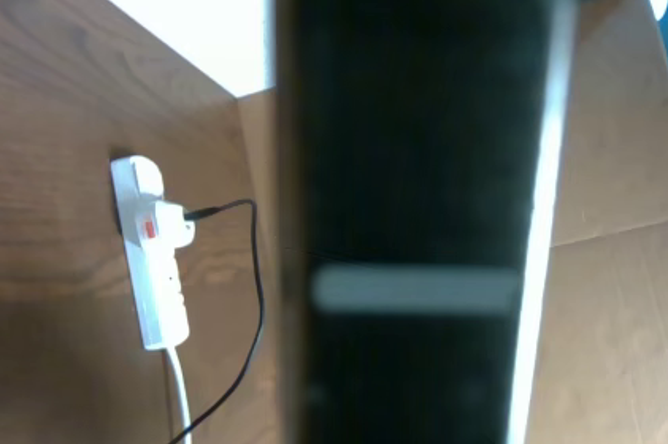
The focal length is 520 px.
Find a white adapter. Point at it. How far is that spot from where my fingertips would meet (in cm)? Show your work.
Where the fingertips would meet: pixel (375, 410), depth: about 9.5 cm
White adapter: pixel (157, 230), depth: about 52.1 cm
Ahead = object depth - fingertip depth = 52.1 - 9.5 = 42.6 cm
Right of the fingertips: about -22.5 cm
Down from the fingertips: about -3.1 cm
Straight-line distance = sqrt(ahead^2 + right^2 + down^2) = sqrt(42.6^2 + (-22.5)^2 + (-3.1)^2) = 48.3 cm
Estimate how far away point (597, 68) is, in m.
0.88
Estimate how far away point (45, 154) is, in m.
0.45
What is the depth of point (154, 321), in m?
0.54
